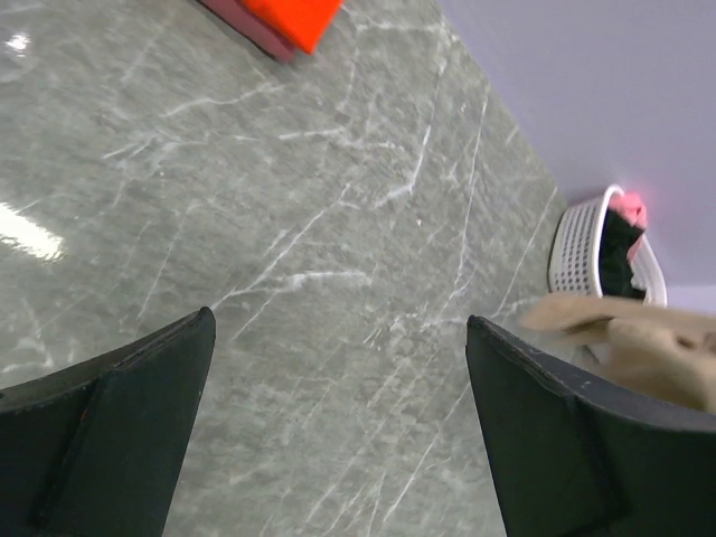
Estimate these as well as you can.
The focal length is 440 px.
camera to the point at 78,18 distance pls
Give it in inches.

It's roughly 11.6 in from the lens.

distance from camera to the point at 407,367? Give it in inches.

It's 19.0 in away.

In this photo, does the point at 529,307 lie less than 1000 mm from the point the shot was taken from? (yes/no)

Yes.

